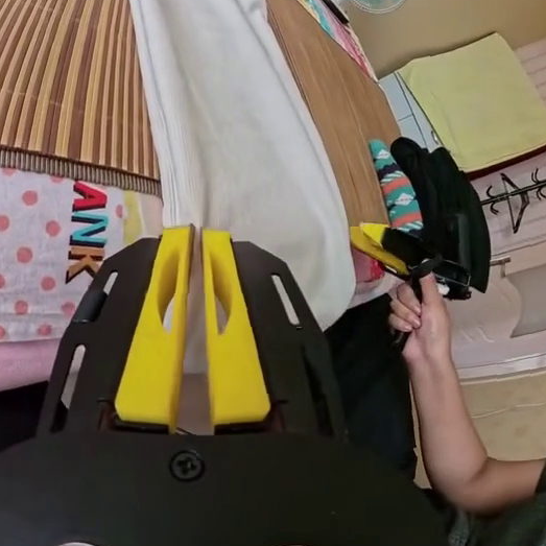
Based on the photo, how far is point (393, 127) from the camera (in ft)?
3.745

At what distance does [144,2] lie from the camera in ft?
0.709

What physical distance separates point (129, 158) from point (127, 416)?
8.29 inches

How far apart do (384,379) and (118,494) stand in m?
0.582

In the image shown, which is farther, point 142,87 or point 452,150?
point 452,150

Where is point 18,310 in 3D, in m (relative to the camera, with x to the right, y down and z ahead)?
(-0.166, 0.031, 0.148)

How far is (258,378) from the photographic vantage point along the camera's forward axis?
74 mm

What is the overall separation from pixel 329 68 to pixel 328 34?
12.46 inches

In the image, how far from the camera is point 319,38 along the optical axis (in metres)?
0.772

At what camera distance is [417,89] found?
1.865 meters

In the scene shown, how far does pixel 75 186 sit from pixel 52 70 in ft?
0.354

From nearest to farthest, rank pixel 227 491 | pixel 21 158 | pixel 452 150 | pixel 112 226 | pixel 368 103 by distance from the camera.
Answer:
1. pixel 227 491
2. pixel 21 158
3. pixel 112 226
4. pixel 368 103
5. pixel 452 150

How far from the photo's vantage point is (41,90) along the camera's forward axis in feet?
0.481

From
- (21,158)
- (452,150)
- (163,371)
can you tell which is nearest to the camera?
(163,371)

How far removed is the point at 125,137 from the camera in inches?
8.09

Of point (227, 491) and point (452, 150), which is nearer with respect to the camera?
point (227, 491)

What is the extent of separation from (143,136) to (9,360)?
0.695ft

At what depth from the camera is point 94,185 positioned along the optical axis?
0.599 ft

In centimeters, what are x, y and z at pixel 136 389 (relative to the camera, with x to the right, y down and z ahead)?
(-3.2, 2.9, 6.4)

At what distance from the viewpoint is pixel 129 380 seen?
0.065 metres

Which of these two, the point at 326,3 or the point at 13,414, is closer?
the point at 13,414

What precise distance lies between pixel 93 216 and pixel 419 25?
8.139ft

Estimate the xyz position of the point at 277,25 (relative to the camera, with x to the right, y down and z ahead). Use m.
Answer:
(0.042, -0.560, 0.536)
